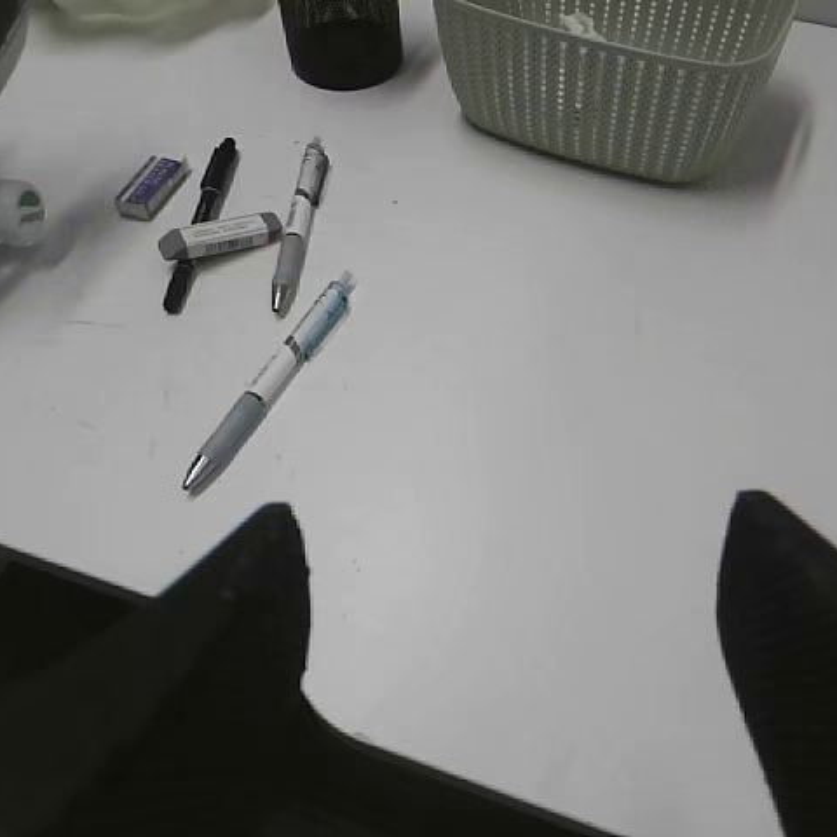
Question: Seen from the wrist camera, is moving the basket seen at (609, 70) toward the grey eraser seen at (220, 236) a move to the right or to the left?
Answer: left

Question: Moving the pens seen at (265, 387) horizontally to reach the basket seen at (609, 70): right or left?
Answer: right

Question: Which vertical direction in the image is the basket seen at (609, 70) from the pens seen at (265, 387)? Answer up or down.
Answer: up

